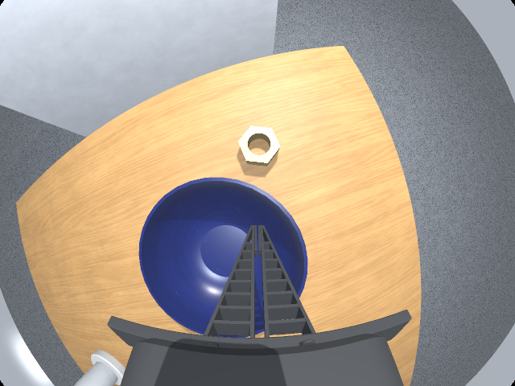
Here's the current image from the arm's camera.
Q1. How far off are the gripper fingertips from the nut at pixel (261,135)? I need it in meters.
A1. 0.110 meters

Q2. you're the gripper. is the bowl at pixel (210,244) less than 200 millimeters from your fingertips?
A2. Yes

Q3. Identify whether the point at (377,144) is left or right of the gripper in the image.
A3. Right

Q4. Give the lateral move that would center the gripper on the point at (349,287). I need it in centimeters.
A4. Right by 11.8 centimeters

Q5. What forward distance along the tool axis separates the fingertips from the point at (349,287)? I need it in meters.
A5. 0.023 meters

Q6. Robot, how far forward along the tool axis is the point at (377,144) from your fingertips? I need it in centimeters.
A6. 10.5 centimeters

